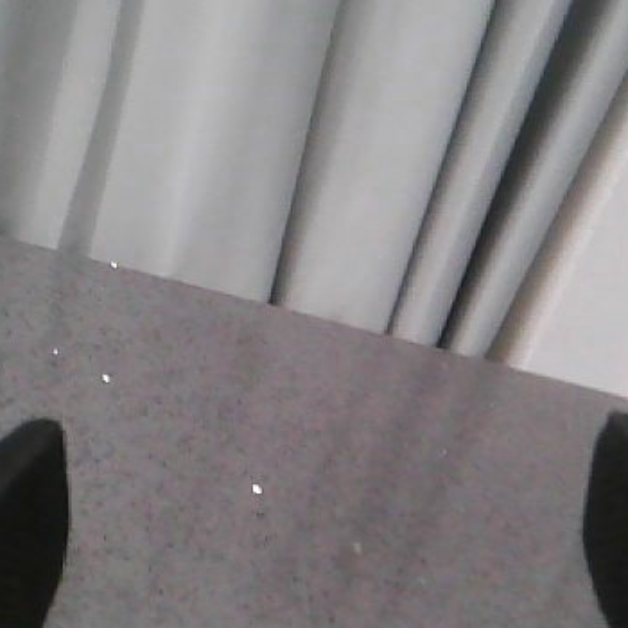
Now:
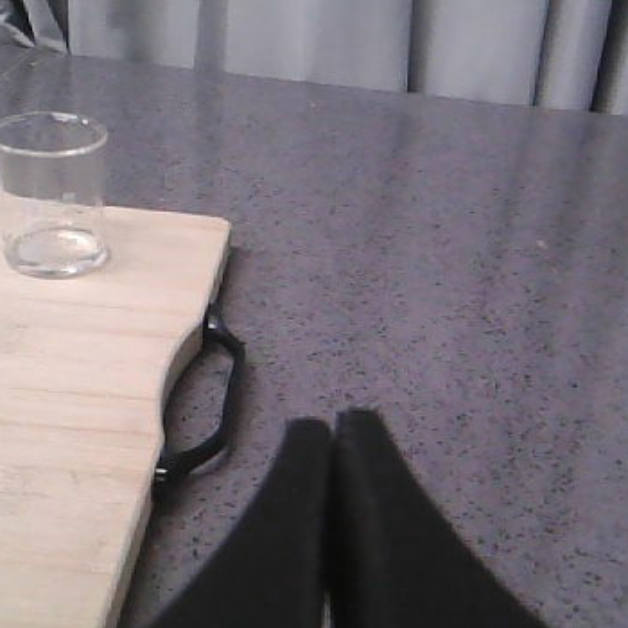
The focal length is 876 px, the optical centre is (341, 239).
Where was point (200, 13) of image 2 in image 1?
[73, 196]
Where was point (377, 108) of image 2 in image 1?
[234, 321]
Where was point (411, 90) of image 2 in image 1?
[273, 301]
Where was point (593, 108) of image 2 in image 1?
[441, 339]
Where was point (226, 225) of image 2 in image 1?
hidden
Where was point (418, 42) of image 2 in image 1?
[286, 257]
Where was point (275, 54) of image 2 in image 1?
[144, 246]
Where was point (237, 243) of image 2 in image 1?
hidden
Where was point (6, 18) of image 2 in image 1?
out of view
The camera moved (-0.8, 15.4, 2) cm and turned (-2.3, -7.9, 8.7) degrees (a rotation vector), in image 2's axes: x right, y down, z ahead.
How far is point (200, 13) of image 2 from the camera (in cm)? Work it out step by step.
In image 1: (73, 196)
Lens distortion: small
Without the rotation = (73, 196) rotated by (2.3, 7.9, -8.7) degrees = (194, 194)
Shift in y = 194 - 13 = 181 px
Pixels from centre = 194 - 239 = -45 px
Depth = (focal length * move down - pixels from centre * move ahead) / shift = (876 * 15.4 - (-45) * 2) / 181 = (13490.4 - (-90)) / 181 = 13580.4 / 181 = 75.0 cm
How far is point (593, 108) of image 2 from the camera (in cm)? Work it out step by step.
In image 1: (441, 339)
Lens distortion: small
Without the rotation = (441, 339) rotated by (2.3, 7.9, -8.7) degrees = (577, 280)
Shift in y = 280 - 108 = 172 px
Pixels from centre = 280 - 239 = 41 px
Depth = (focal length * move down - pixels from centre * move ahead) / shift = (876 * 15.4 - 41 * 2) / 172 = (13490.4 - 82) / 172 = 13408.4 / 172 = 78.0 cm
